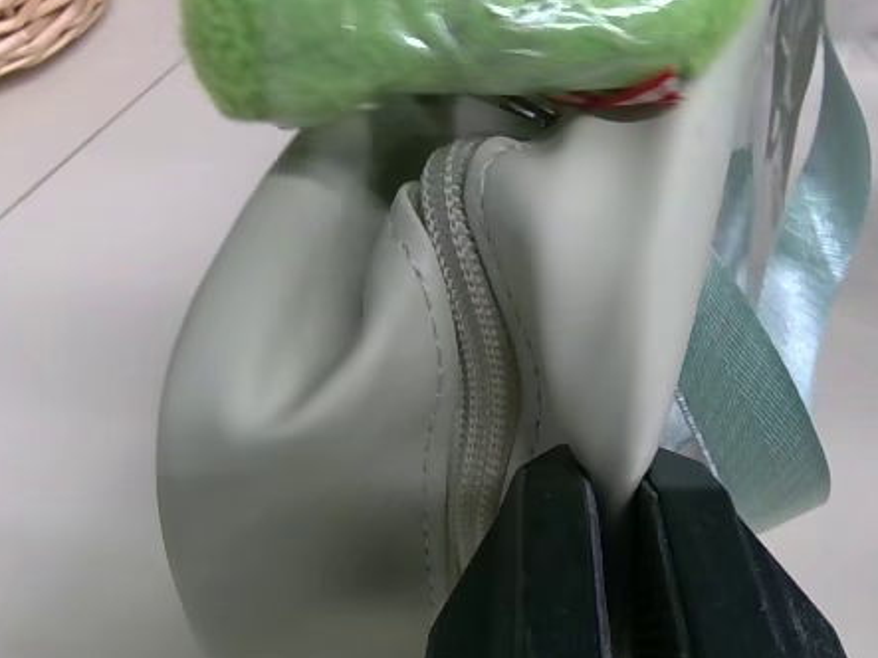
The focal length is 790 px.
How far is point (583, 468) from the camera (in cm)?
8.5
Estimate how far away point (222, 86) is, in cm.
9.3
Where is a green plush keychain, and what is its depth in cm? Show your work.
Location: (304, 26)
Opposite edges: (185, 30), (734, 30)
Span in the image = 734 − 185 = 549 px
Physical span ≈ 6.5 cm
Depth = focal length × physical span / span in the image = 790 × 6.5 / 549 = 9.4 cm
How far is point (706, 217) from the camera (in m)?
0.097
